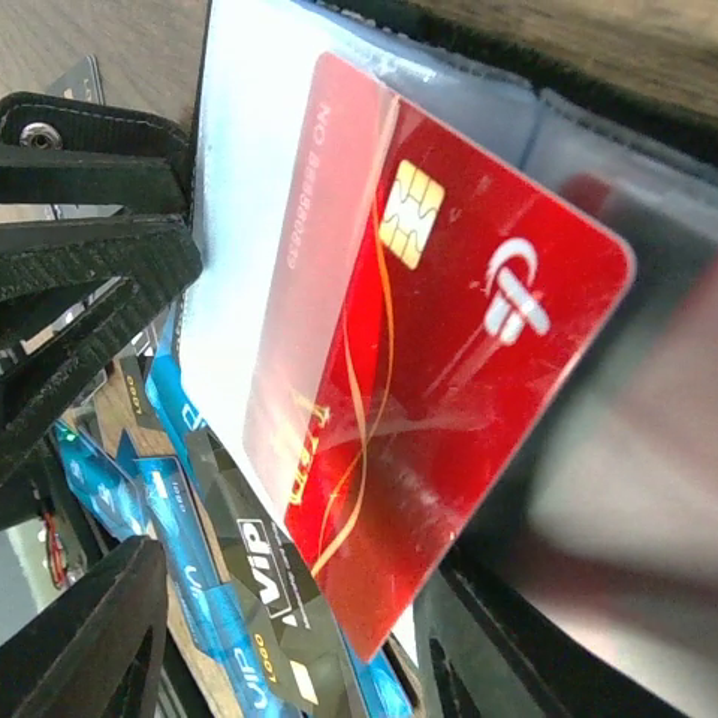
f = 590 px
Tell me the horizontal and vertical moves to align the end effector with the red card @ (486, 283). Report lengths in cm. 2.2 cm to the right / 5.1 cm up.
